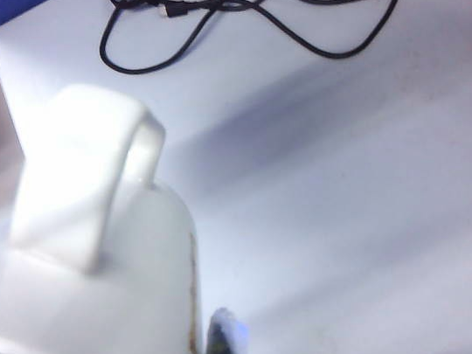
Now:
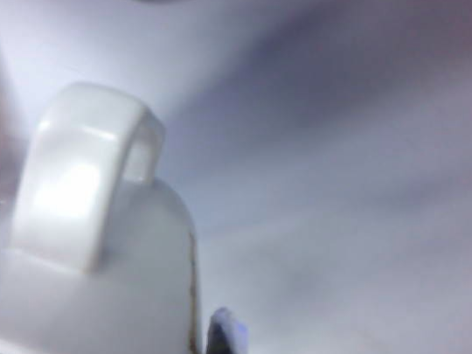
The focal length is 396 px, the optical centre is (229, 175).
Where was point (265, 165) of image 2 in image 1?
[236, 199]
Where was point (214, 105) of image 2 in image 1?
[196, 154]
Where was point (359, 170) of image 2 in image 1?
[311, 200]
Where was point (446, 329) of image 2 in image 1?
[388, 328]
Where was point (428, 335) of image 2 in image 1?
[374, 334]
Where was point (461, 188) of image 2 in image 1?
[391, 211]
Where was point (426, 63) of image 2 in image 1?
[356, 117]
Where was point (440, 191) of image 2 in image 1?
[374, 214]
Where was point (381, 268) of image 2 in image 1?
[332, 279]
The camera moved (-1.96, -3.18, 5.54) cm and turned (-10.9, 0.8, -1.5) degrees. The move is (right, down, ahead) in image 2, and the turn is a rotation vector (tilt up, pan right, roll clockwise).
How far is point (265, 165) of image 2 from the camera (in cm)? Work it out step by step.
Match in image 1: (236, 199)
Lens distortion: small
Without the rotation = (236, 199) rotated by (10.9, -0.8, 1.5) degrees = (231, 123)
Shift in y = 123 - 165 = -42 px
Pixels from centre = 123 - 175 = -52 px
Depth = (focal length × move down - pixels from centre × move ahead) / shift = (396 × (-3.18) - (-52) × 5.54) / (-42) = (-1259.28 - (-288.08)) / (-42) = -971.2 / (-42) = 23.1 cm
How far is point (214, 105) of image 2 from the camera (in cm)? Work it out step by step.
Match in image 1: (196, 154)
Lens distortion: small
Without the rotation = (196, 154) rotated by (10.9, -0.8, 1.5) degrees = (191, 76)
Shift in y = 76 - 105 = -29 px
Pixels from centre = 76 - 175 = -99 px
Depth = (focal length × move down - pixels from centre × move ahead) / shift = (396 × (-3.18) - (-99) × 5.54) / (-29) = (-1259.28 - (-548.46)) / (-29) = -710.82 / (-29) = 24.5 cm
